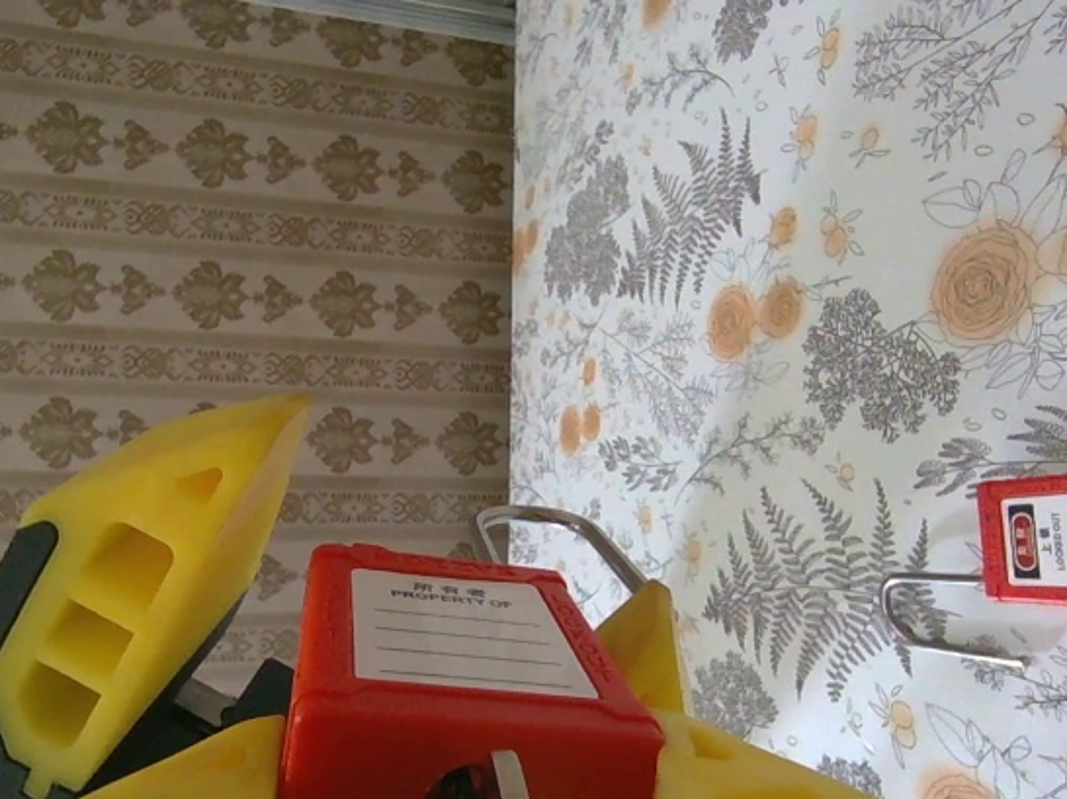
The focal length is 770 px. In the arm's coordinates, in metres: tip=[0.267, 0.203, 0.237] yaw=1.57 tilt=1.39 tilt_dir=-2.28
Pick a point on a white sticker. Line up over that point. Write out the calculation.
White sticker: at (426, 630)
Spot straight below the gripper: right of the picture
Offset right in the picture ≈ 0.007 m (measured parallel to the ground, though from here the point appears left of the landing spot)
Offset up in the picture ≈ 0.016 m
Picture right, in the arm's axes = (cos(yaw), sin(yaw)) = (cos(1.57), sin(1.57)) = (0.001, 1.000)
Picture up, in the arm's axes = (-sin(yaw), cos(yaw)) = (-1.000, 0.001)
Move = offset right · picture right + offset up · picture up = 0.007 · (0.001, 1.000) + 0.016 · (-1.000, 0.001) = (-0.016, 0.007) m
Goal = tip + move = (0.267, 0.203) + (-0.016, 0.007) = (0.251, 0.210) m
Distance to move = √((-0.016)² + 0.007²) = 0.017 m
Lined up before moving (within 0.02 m)? 0.017 < 0.02, so yes
